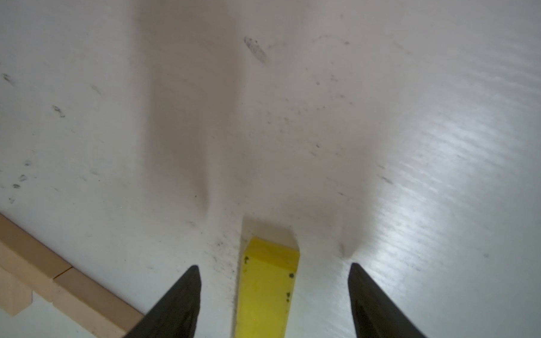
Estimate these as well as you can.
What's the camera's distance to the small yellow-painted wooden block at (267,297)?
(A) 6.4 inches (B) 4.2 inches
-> B
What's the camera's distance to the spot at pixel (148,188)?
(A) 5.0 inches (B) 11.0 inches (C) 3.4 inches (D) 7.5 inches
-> A
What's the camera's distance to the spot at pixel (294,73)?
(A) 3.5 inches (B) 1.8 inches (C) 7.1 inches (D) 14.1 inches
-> A
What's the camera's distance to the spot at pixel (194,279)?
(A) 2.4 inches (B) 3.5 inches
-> B
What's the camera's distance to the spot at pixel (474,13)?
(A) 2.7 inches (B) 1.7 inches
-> A
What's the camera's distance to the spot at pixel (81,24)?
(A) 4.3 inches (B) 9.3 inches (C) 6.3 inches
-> A
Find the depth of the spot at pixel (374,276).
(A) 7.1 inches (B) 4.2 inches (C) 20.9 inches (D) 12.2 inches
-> B
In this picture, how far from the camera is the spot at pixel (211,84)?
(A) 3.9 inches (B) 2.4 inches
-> A
